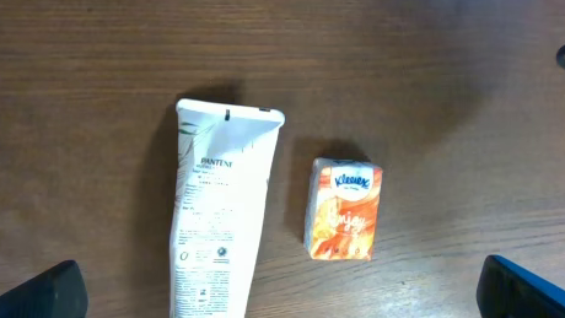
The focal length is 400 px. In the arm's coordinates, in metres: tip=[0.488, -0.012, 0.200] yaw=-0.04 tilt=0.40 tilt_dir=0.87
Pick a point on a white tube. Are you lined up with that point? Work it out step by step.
White tube: pixel (227, 138)
Where the gripper would land: (216, 154)
Gap right in the picture ~ 0.009 m
Gap up in the picture ~ 0.010 m
Picture right, in the arm's axes = (cos(yaw), sin(yaw)) = (cos(-0.04), sin(-0.04)) = (0.999, -0.040)
Picture up, in the arm's axes = (-sin(yaw), cos(yaw)) = (0.040, 0.999)
Move = gap right * picture right + gap up * picture up = 0.009 * (0.999, -0.040) + 0.010 * (0.040, 0.999) = (0.009, 0.010) m
Target = tip + move = (0.488, -0.012) + (0.009, 0.010) = (0.497, -0.002) m
Length of the move = sqrt(0.009**2 + 0.010**2) = 0.013 m
Lined up (within 0.02 m)? 0.013 < 0.02, so yes
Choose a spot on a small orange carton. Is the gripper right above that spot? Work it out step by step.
Small orange carton: pixel (345, 179)
Where the gripper would land: (216, 154)
Gap right in the picture ~ 0.096 m
Gap up in the picture ~ -0.024 m
Picture right, in the arm's axes = (cos(yaw), sin(yaw)) = (cos(-0.04), sin(-0.04)) = (0.999, -0.040)
Picture up, in the arm's axes = (-sin(yaw), cos(yaw)) = (0.040, 0.999)
Move = gap right * picture right + gap up * picture up = 0.096 * (0.999, -0.040) + (-0.024) * (0.040, 0.999) = (0.095, -0.028) m
Target = tip + move = (0.488, -0.012) + (0.095, -0.028) = (0.583, -0.040) m
Length of the move = sqrt(0.095**2 + (-0.028)**2) = 0.099 m
Lined up (within 0.02 m)? 0.099 >= 0.02, so no
